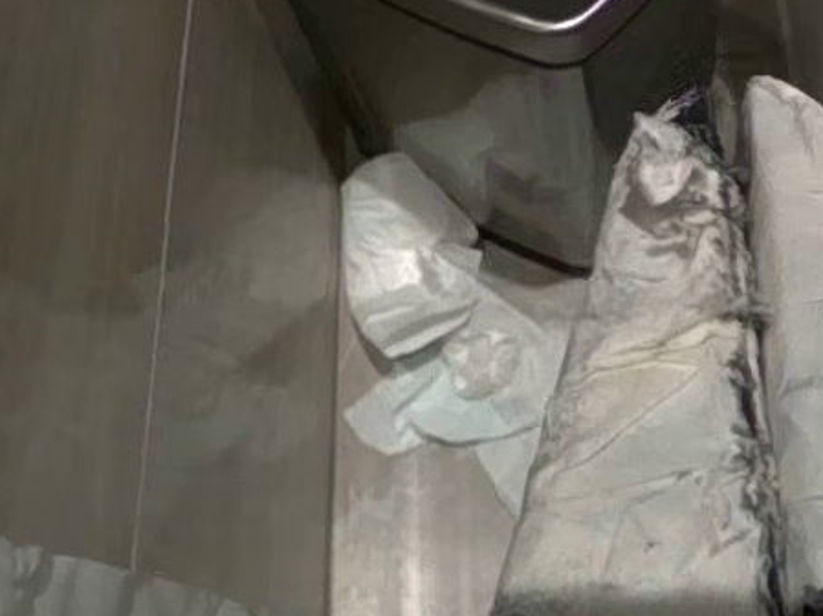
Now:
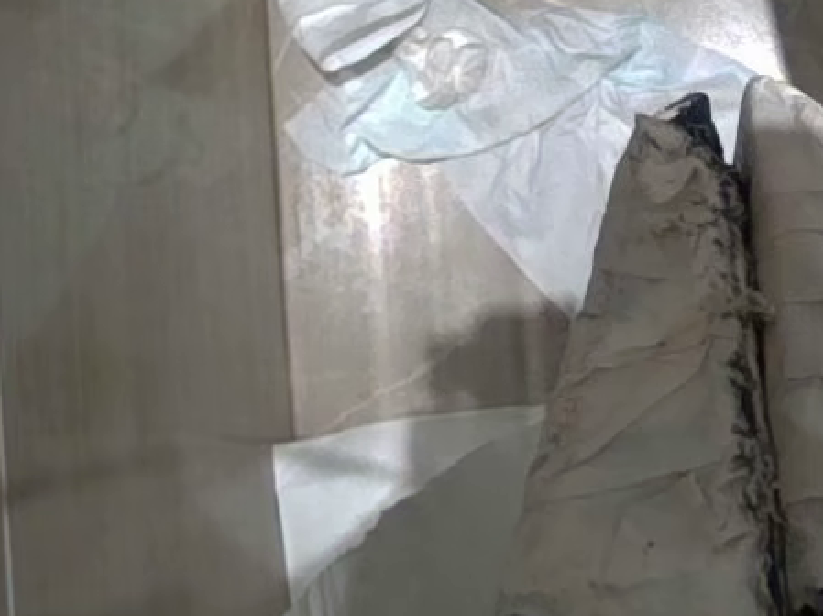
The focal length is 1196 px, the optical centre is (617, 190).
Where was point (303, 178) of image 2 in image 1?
[355, 459]
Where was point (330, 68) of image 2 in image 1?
[389, 356]
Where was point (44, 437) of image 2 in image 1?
[159, 561]
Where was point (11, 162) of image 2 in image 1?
[169, 341]
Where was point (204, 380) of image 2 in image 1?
[266, 592]
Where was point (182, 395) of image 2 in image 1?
[249, 593]
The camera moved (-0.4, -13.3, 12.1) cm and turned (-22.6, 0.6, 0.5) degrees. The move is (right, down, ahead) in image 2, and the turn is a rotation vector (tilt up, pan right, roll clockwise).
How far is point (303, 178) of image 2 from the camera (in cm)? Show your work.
Match in image 1: (355, 459)
Lens distortion: small
Corrected for the turn = (355, 459) rotated by (22.6, -0.6, -0.5) degrees = (345, -17)
Disparity in y = -17 − 178 = -195 px
Pixels from centre = -17 − 190 = -207 px
Depth = (focal length × move down − pixels from centre × move ahead) ÷ disparity = (1196 × (-13.3) − (-207) × 12.1) ÷ (-195) = (-15906.8 − (-2504.7)) ÷ (-195) = -13402.1 ÷ (-195) = 68.7 cm
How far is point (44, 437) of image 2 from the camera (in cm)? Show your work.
Match in image 1: (159, 561)
Lens distortion: small
Corrected for the turn = (159, 561) rotated by (22.6, -0.6, -0.5) degrees = (165, 82)
Disparity in y = 82 − 437 = -355 px
Pixels from centre = 82 − 190 = -108 px
Depth = (focal length × move down − pixels from centre × move ahead) ÷ disparity = (1196 × (-13.3) − (-108) × 12.1) ÷ (-355) = (-15906.8 − (-1306.8)) ÷ (-355) = -14600 ÷ (-355) = 41.1 cm
